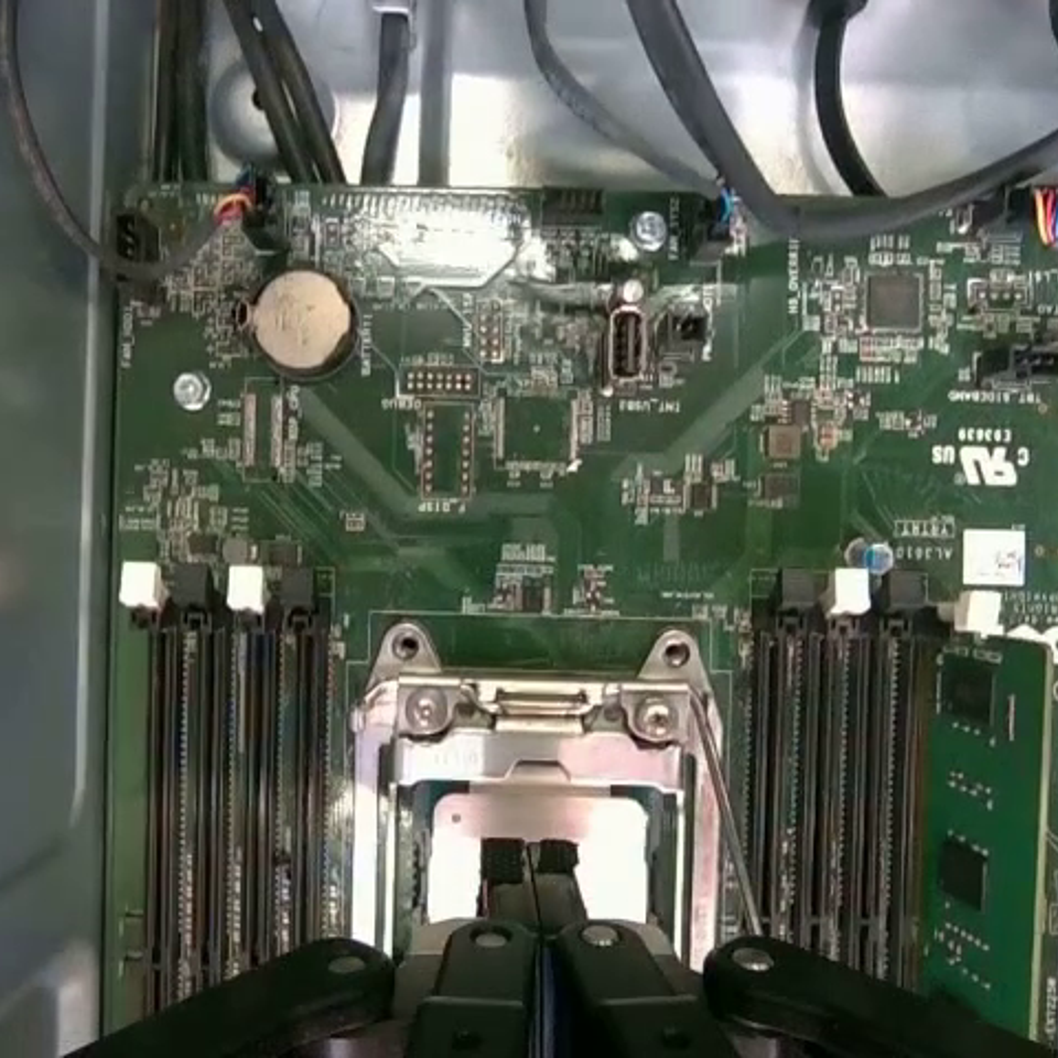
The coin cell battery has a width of 2 cm.
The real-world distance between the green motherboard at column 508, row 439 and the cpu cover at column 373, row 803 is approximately 8 cm.
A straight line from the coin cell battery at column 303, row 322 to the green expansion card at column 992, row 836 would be 16 cm long.
